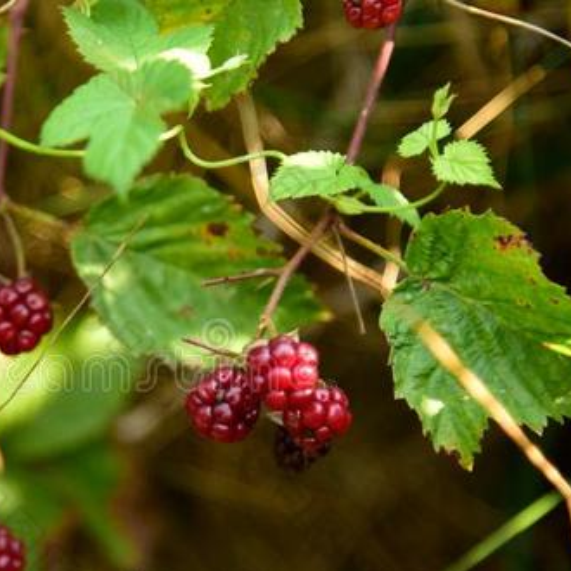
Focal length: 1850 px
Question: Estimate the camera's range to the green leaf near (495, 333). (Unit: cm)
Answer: 35.1 cm.

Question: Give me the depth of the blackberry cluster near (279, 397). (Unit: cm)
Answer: 32.5 cm.

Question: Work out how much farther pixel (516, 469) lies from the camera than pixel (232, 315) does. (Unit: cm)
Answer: 9.3 cm.

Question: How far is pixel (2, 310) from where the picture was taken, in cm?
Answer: 36.2 cm.

